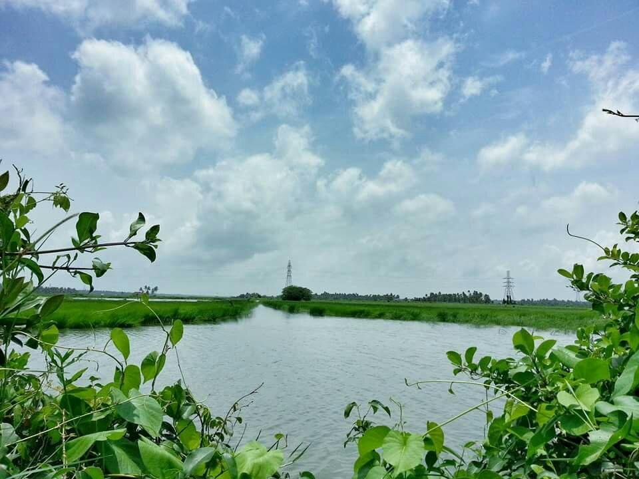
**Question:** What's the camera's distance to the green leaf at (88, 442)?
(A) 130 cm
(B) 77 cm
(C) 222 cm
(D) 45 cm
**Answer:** (B) 77 cm

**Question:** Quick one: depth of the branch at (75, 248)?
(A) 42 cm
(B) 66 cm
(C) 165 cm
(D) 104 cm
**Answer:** (D) 104 cm

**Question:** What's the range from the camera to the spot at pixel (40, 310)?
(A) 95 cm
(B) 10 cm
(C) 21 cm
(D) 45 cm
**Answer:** (A) 95 cm

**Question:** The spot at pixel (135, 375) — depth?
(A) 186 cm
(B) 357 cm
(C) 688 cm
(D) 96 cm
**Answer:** (D) 96 cm

